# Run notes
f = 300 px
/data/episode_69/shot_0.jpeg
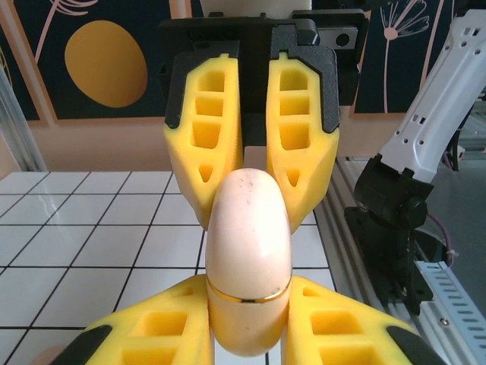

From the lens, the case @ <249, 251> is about 6.7 cm away.
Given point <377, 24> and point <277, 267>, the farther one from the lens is point <377, 24>.
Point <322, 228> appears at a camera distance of 52.6 cm.
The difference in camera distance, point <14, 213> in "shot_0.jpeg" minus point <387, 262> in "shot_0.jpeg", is 14.6 cm.
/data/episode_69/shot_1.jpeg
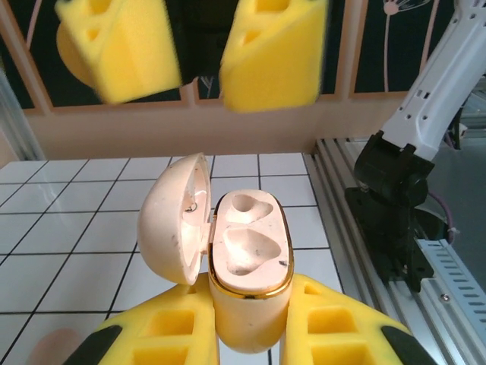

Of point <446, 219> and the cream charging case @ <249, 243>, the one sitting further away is point <446, 219>.
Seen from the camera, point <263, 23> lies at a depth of 8.5 cm.
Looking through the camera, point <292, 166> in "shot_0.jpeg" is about 10.0 cm away.
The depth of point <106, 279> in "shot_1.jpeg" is 42.2 cm.
